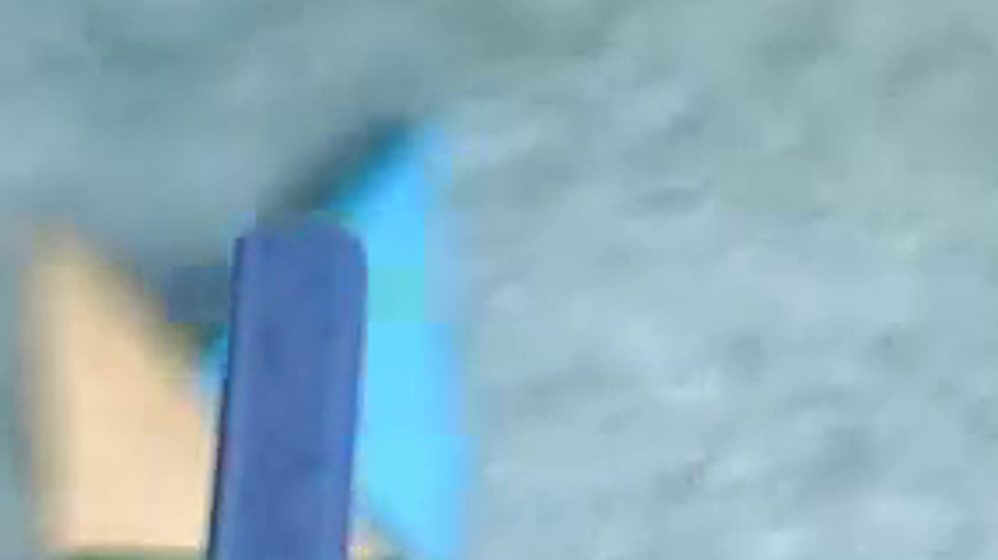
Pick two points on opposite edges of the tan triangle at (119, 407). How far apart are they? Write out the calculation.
Actual size ≈ 3.0 cm
Endpoints: (119, 271), (119, 558)
Size in the image = 558 - 271 = 287 px
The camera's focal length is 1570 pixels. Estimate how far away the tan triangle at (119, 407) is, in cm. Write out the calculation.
Distance = focal length × actual size / size in the image = 1570 × 3.0 / 287 = 16.4 cm
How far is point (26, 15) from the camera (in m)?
0.152
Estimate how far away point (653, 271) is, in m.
0.161
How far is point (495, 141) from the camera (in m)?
0.156
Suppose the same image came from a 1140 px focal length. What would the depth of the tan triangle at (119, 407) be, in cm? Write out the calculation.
Distance = focal length × actual size / size in the image = 1140 × 3.0 / 287 = 11.9 cm
